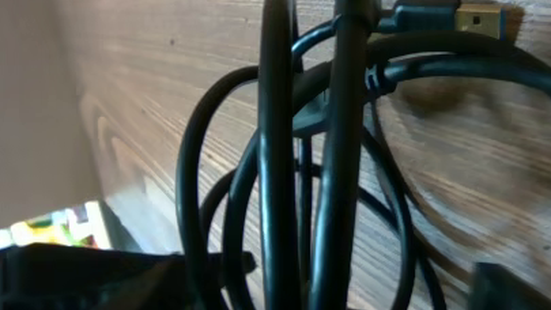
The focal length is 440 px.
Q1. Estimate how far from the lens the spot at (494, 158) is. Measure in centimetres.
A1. Estimated at 13.1 cm.

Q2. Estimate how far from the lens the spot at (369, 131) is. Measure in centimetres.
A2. Estimated at 17.2 cm.

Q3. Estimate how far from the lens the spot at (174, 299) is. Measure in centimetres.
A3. Estimated at 9.5 cm.

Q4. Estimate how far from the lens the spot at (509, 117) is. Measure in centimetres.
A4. Estimated at 12.2 cm.

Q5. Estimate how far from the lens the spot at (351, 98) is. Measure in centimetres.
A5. Estimated at 8.0 cm.

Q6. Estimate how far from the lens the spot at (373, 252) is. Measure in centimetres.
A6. Estimated at 20.3 cm.

